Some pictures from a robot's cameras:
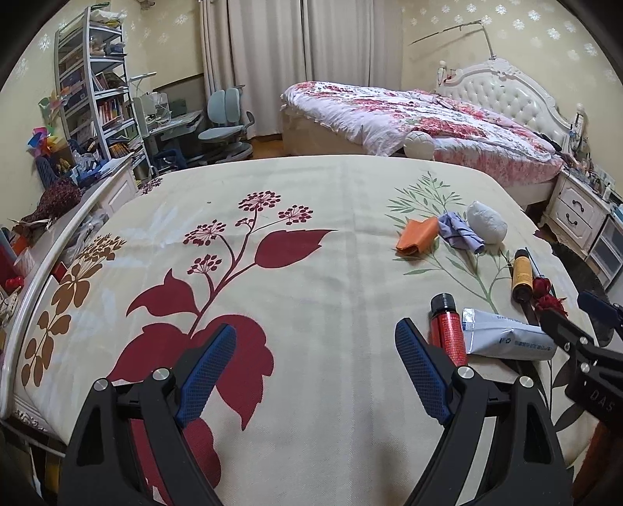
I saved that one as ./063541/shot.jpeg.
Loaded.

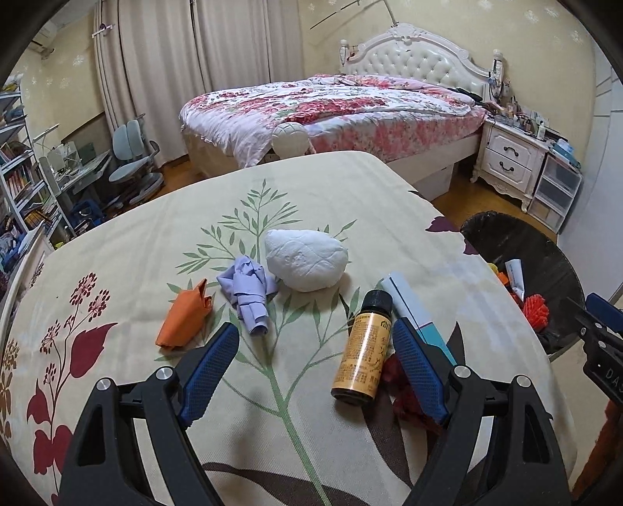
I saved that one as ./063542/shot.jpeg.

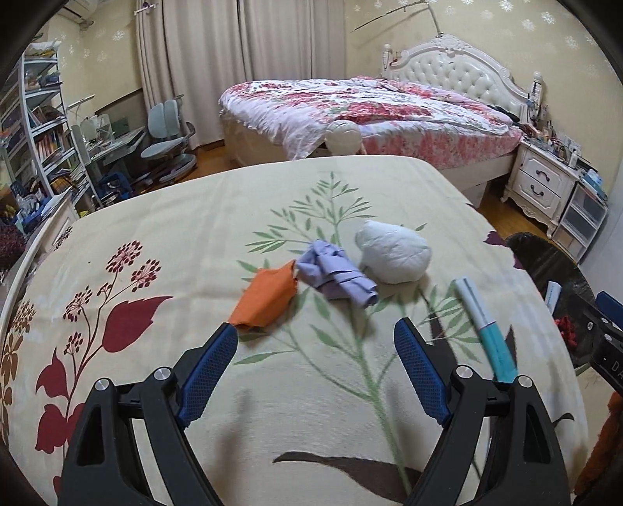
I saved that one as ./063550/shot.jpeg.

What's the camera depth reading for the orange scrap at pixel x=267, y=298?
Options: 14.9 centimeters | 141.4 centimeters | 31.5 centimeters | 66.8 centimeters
14.9 centimeters
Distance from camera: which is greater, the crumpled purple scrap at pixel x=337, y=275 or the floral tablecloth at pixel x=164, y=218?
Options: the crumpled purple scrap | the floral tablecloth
the floral tablecloth
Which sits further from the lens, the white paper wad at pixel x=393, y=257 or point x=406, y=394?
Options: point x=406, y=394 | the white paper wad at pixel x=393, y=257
the white paper wad at pixel x=393, y=257
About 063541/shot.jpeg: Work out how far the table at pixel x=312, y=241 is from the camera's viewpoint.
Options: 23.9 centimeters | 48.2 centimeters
23.9 centimeters
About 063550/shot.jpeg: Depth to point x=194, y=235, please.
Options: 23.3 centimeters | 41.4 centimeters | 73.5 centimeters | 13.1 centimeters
23.3 centimeters
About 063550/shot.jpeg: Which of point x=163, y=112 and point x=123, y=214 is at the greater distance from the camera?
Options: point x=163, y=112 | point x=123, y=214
point x=163, y=112
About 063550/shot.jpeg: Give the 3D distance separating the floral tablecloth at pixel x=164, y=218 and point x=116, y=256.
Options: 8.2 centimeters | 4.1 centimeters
8.2 centimeters
